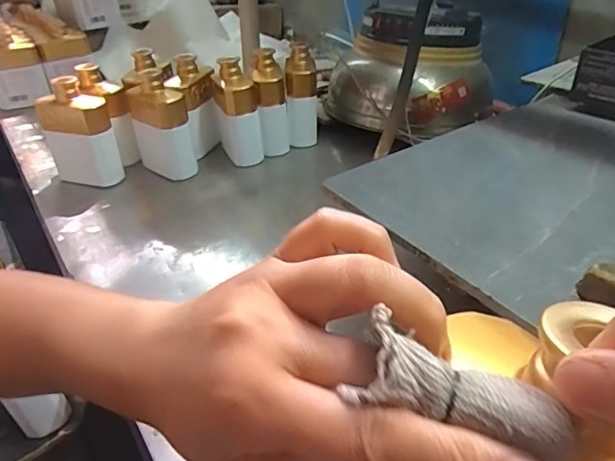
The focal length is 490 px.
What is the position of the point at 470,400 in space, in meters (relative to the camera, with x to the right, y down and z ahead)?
(0.045, 0.047, 0.135)

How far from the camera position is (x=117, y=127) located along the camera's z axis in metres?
0.800

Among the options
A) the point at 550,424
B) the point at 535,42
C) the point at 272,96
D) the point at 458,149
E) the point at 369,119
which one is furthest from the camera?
the point at 535,42

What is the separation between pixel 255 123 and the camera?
80.1cm

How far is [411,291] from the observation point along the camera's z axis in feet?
0.486

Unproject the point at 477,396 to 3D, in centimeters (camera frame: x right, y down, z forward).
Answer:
(4.7, 4.6, 13.5)

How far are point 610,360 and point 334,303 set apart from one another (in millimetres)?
74

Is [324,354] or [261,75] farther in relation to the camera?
[261,75]

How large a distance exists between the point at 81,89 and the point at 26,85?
45.5 centimetres

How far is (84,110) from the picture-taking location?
71.9 cm

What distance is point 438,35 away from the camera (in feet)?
2.576

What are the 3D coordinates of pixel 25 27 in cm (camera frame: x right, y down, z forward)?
(-65.6, -47.3, 112.3)

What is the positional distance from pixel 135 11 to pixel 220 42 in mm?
238

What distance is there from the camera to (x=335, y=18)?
1.297 meters

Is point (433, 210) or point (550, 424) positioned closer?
point (550, 424)

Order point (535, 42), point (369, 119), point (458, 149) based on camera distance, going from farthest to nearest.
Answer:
1. point (535, 42)
2. point (369, 119)
3. point (458, 149)

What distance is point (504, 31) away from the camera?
37.35 inches

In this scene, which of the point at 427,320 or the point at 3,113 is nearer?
the point at 427,320

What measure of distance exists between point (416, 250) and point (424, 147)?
0.621 ft

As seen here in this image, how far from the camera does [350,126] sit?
89.3 cm

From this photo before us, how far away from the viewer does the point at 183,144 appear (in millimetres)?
784

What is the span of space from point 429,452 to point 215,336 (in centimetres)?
7.2

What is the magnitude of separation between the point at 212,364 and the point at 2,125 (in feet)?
3.645
